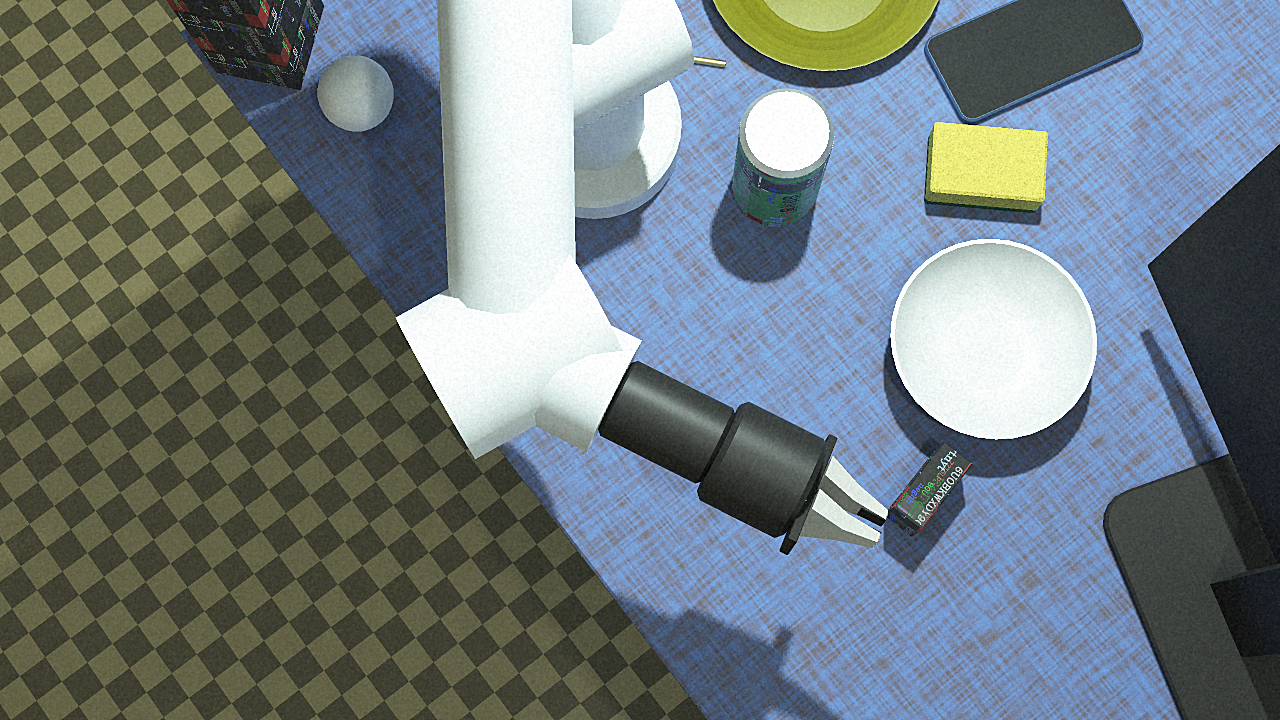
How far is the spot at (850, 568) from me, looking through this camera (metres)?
1.18 m
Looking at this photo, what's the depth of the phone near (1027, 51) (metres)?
1.25 m
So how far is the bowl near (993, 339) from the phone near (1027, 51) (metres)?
0.23 m
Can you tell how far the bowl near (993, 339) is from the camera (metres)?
1.21 m
